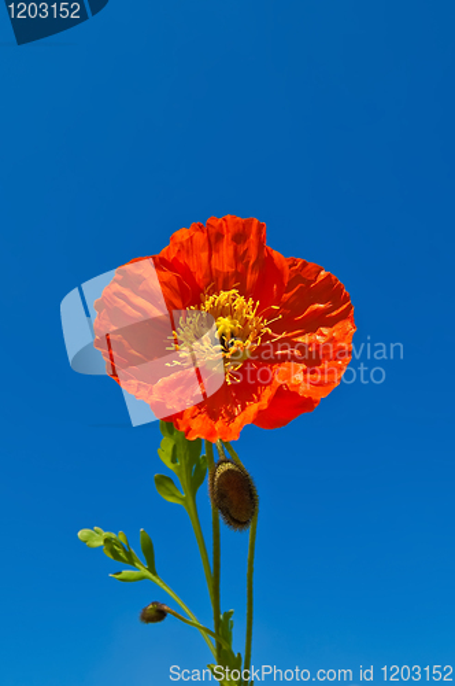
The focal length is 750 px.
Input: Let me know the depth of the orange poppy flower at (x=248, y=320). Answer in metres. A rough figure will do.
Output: roughly 0.24 metres
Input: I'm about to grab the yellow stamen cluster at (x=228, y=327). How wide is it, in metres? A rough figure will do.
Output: roughly 0.03 metres
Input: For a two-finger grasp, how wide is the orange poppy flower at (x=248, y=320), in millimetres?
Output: roughly 78 millimetres
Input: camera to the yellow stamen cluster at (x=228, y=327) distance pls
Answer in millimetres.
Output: roughly 232 millimetres
